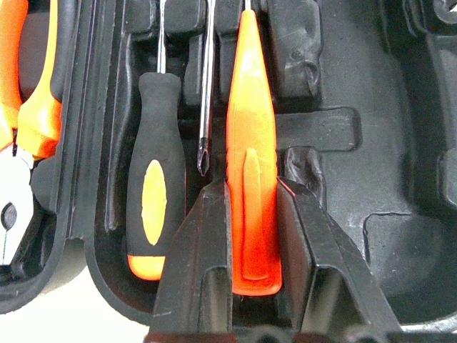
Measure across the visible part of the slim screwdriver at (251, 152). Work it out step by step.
Physical span ≈ 1.6 cm
Edge pixels: (226, 154), (276, 152)
Span in the image = √((276 - 226)² + (154 - 152)²) = 50 px
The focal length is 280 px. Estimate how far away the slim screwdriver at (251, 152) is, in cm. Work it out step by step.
Depth = focal length · physical span / span in the image = 280 · 1.6 / 50 = 9.0 cm
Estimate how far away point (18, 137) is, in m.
0.115
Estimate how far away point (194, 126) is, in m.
0.119
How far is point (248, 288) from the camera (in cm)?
8.7
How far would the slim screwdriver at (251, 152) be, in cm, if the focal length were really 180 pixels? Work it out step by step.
Depth = focal length · physical span / span in the image = 180 · 1.6 / 50 = 5.8 cm
